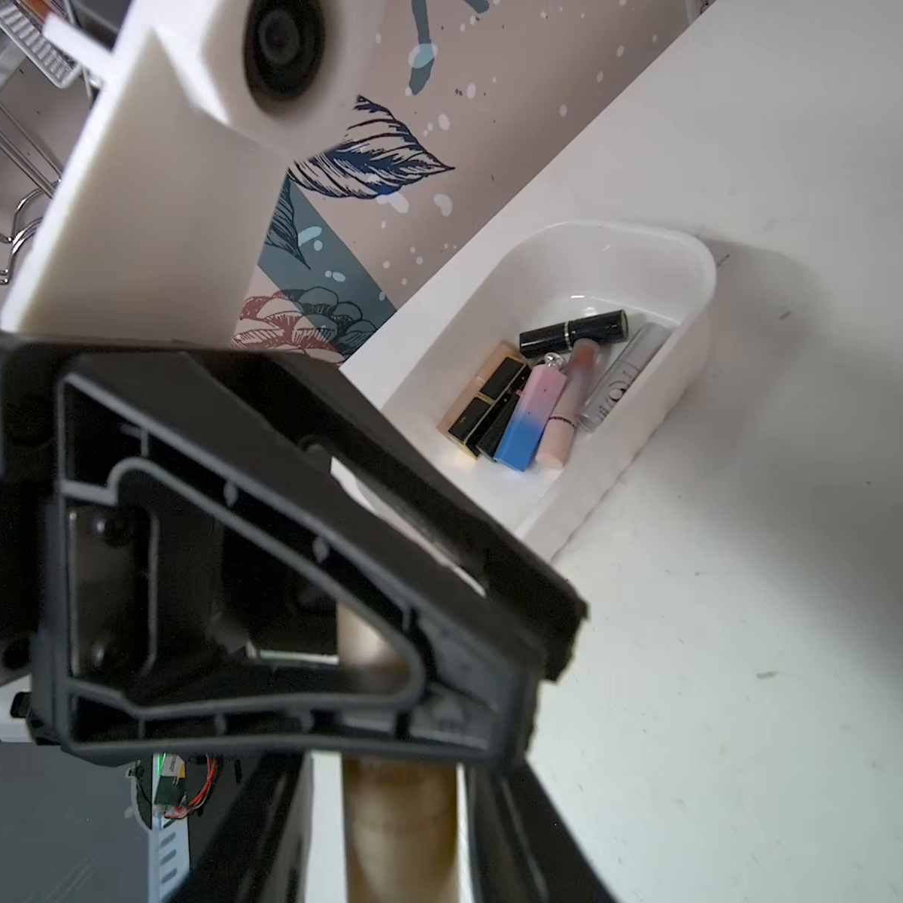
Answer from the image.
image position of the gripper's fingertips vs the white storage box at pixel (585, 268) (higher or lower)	lower
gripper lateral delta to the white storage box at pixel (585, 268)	147 millimeters to the right
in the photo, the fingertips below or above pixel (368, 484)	below
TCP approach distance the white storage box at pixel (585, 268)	336 millimeters
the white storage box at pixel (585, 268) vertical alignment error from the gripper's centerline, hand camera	29 millimeters up
